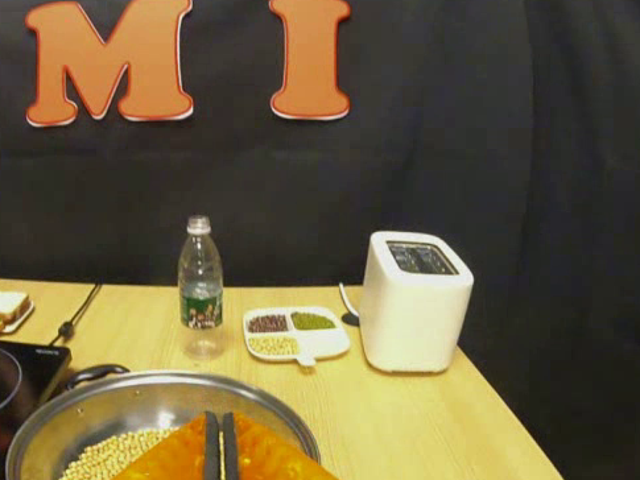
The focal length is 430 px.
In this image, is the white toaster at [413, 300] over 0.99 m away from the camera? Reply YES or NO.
NO.
